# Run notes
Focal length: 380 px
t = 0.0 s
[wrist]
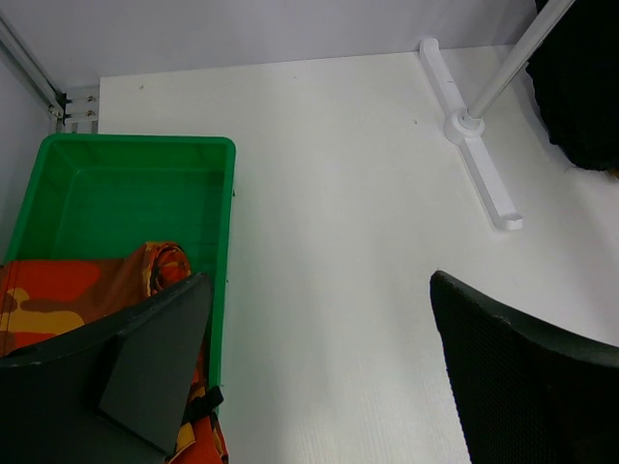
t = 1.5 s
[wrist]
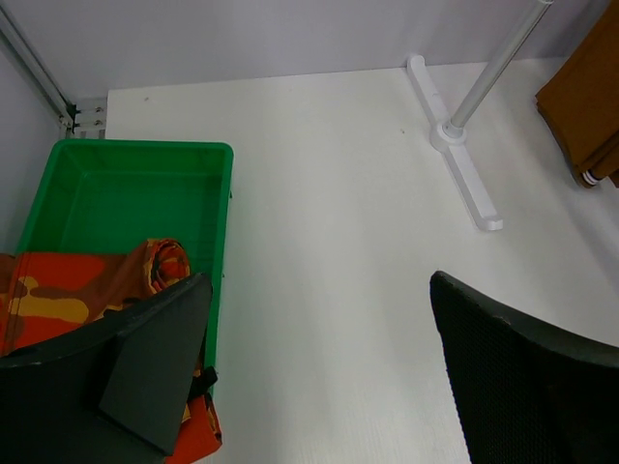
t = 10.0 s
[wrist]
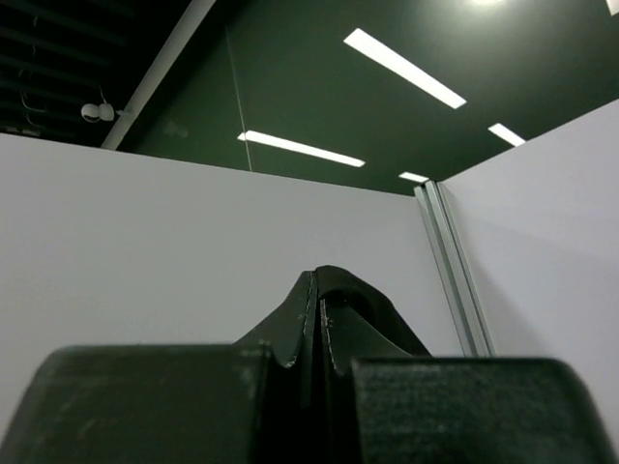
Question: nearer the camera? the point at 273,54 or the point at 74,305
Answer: The point at 74,305

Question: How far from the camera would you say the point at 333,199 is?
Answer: 44.1 centimetres

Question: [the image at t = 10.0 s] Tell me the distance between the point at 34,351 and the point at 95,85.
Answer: 189.1 centimetres

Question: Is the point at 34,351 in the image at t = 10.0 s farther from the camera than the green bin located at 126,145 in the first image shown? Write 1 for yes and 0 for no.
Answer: 0

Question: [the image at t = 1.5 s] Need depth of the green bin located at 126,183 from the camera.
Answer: 56.5 centimetres

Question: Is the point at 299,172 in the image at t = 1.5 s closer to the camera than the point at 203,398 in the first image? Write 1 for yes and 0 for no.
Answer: 0

